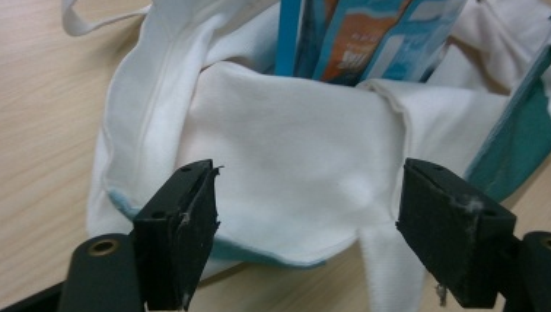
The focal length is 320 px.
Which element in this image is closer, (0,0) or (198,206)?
(198,206)

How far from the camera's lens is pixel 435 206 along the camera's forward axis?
0.080 meters

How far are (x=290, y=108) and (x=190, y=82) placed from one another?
0.067m

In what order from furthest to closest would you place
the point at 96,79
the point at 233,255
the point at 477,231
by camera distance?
the point at 96,79 > the point at 233,255 > the point at 477,231

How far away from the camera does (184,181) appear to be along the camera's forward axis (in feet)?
0.277

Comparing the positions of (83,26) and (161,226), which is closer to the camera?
(161,226)

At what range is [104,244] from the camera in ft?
0.224

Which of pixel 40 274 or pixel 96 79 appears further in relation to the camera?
pixel 96 79

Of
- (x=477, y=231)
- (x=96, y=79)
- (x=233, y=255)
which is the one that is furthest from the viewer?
(x=96, y=79)

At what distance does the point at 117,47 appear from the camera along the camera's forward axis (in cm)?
26.2

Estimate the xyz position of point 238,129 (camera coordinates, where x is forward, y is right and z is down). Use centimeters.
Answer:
(17.8, -2.1, -1.5)

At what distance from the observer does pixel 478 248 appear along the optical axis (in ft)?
0.220

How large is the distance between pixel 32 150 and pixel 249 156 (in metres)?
0.136

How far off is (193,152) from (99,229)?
62mm

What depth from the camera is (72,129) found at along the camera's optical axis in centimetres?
20.9

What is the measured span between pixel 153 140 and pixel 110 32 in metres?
0.152

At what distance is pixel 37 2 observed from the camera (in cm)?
28.9

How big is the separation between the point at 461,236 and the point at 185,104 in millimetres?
158

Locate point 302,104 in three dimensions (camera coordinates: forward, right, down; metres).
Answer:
(0.168, 0.014, -0.027)

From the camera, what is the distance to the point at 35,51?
24.9 centimetres

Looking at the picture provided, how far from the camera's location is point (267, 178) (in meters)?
0.177

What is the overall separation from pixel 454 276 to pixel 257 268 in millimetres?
108

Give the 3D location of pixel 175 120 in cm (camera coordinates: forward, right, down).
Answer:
(18.5, -5.8, -2.1)
